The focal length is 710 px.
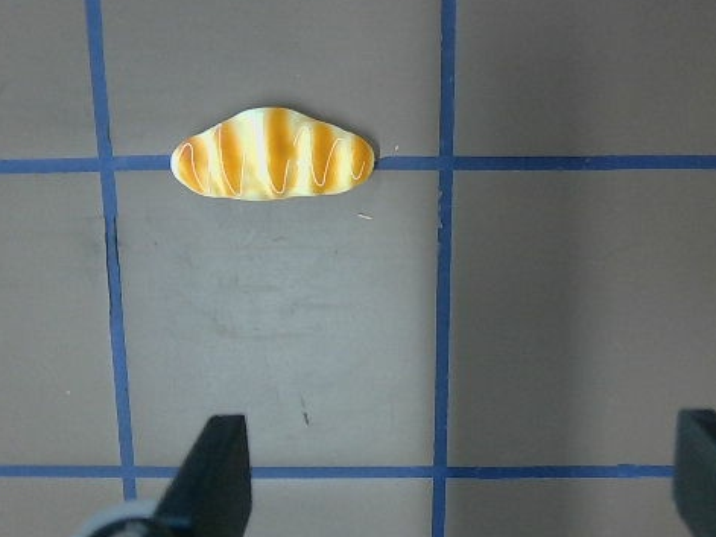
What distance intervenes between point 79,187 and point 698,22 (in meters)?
0.443

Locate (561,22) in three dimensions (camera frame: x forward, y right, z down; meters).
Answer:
(0.469, 0.137, -0.167)

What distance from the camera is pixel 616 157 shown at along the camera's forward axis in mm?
486

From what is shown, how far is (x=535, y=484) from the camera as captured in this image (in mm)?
543

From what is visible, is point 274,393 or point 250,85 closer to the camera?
point 250,85

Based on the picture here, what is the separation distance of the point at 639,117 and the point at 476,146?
4.51 inches

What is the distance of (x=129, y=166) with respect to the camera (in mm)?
510

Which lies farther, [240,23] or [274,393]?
[274,393]

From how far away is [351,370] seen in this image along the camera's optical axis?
1.748 ft

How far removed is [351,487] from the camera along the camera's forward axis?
553 millimetres

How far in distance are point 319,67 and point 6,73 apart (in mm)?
214

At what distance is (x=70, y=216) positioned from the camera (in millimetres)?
521

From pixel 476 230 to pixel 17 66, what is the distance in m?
0.336

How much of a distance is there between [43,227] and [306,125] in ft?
0.678

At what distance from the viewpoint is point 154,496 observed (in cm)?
56.4

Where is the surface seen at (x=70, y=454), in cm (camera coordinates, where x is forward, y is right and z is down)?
(56.2, -21.8, 14.1)

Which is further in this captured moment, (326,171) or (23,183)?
(23,183)

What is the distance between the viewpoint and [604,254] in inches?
19.75

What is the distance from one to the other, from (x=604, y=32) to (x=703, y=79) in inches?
3.01

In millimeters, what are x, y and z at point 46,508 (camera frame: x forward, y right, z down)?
(574, -241, 186)

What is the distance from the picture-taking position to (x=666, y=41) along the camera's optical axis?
0.467m
